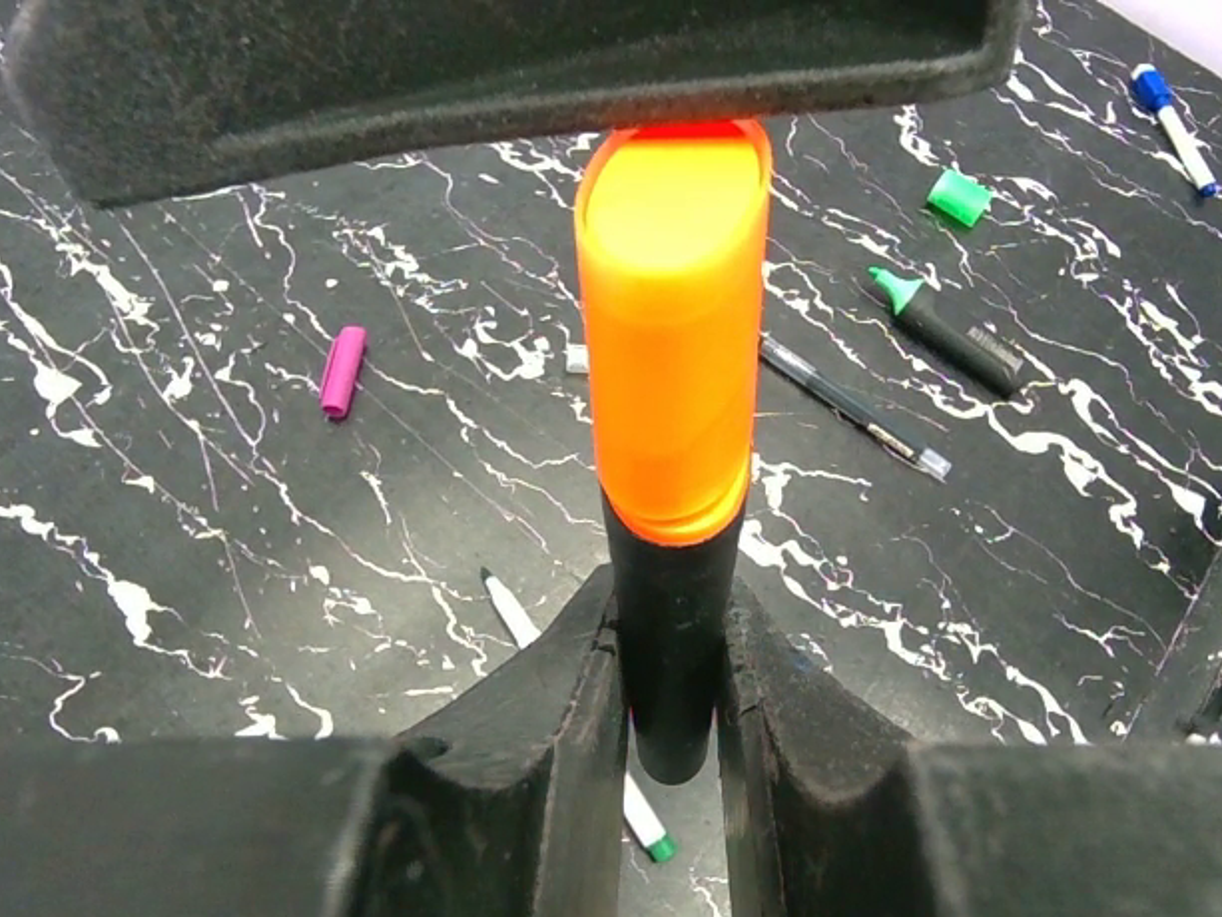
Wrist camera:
1. Assuming the lens faces south, is the blue-capped slim pen at (1151, 88) west or east of the slim white green-tipped pen at (656, 846)?
west
2. A scan reads the image's pixels row by row starting from the bottom. Which does it reach first, the slim white green-tipped pen at (656, 846) or the blue-capped slim pen at (1151, 88)?
the slim white green-tipped pen
3. Suppose the image is rotated so its left edge becomes the top edge. Would the blue-capped slim pen at (1151, 88) be above or below the slim white green-tipped pen at (656, 846)?
below
4. Trimming the picture strip by strip from its bottom, does the slim white green-tipped pen at (656, 846) survive longer than the blue-capped slim pen at (1151, 88)?
no
